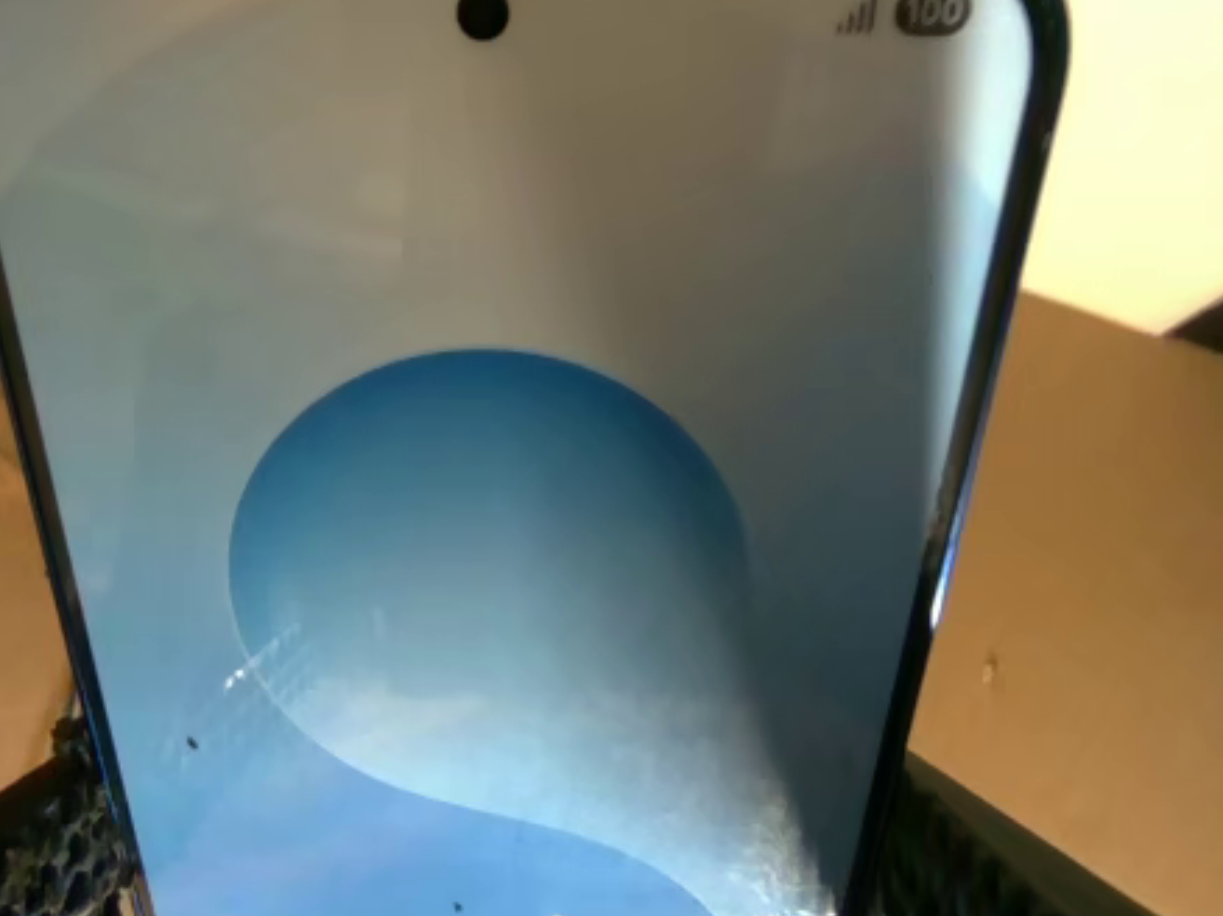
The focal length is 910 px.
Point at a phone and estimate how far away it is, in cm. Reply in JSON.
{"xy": [501, 269], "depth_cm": 6.6}
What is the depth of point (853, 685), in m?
0.078
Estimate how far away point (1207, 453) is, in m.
0.679
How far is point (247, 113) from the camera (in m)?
0.062
